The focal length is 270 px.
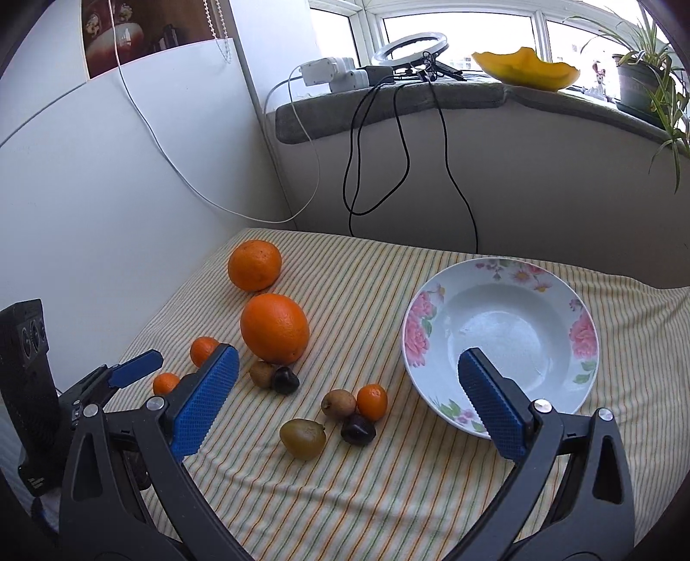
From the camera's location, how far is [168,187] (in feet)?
1.130

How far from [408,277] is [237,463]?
0.259 m

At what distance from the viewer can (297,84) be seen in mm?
458

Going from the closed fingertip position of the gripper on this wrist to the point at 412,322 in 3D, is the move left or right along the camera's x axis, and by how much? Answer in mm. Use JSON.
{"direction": "right", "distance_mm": 53}

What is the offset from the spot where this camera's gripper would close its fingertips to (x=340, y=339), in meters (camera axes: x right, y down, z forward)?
(-0.007, 0.028, 0.124)

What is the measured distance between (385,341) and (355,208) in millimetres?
328

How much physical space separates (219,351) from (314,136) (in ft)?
1.475

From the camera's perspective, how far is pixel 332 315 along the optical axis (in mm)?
278

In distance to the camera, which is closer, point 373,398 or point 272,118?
point 373,398

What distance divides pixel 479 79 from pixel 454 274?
372mm

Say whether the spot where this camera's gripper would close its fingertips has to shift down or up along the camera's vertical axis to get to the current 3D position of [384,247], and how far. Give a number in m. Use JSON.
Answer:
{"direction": "up", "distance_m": 0.071}

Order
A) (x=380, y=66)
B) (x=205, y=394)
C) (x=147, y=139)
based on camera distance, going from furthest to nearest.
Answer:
(x=380, y=66) → (x=147, y=139) → (x=205, y=394)

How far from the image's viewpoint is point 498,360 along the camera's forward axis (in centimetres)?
19.2

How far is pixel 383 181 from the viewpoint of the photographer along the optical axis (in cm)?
44.3

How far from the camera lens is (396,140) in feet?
1.254

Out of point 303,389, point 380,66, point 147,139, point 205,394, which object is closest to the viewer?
point 205,394

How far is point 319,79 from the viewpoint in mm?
400

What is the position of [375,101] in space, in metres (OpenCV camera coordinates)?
(0.045, -0.272, 0.353)

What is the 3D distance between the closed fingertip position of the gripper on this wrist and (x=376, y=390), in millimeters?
80

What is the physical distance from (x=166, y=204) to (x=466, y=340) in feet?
1.491

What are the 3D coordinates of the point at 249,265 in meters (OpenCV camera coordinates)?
(-0.119, -0.010, 0.308)

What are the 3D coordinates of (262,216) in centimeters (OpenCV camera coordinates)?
(-18.3, -12.4, 54.5)

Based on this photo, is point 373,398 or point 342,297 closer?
point 373,398

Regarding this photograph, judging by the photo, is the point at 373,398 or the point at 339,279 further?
the point at 339,279

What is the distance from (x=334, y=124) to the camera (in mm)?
413

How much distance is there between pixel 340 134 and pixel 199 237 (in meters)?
0.308

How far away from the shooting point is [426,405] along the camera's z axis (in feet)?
0.609
